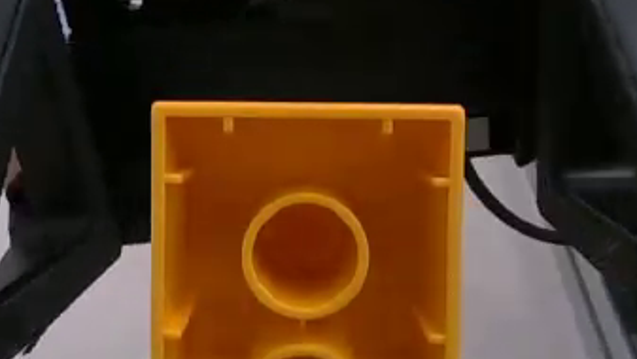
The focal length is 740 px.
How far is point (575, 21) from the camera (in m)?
0.118
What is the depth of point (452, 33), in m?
0.145
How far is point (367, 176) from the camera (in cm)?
7.8
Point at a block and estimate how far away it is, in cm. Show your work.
Position in the image: (305, 248)
Edges: (151, 343), (458, 346)
Span in the image = √((458 − 151)² + (346 − 343)²) = 307 px
Physical span ≈ 3.0 cm
Distance = focal length × physical span / span in the image = 740 × 3.0 / 307 = 7.2 cm
